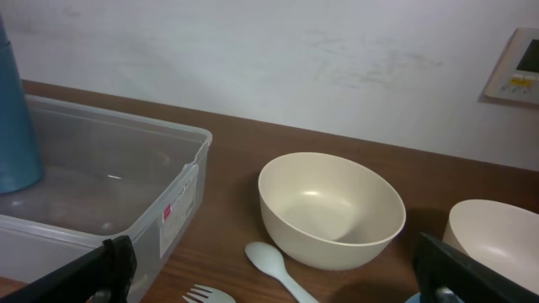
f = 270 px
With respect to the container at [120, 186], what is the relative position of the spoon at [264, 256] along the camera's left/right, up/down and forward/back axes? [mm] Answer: 198 millimetres right, 64 millimetres down, 79 millimetres back.
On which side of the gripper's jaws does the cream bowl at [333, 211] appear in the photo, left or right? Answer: Right.
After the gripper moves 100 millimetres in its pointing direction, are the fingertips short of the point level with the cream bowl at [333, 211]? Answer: Yes.
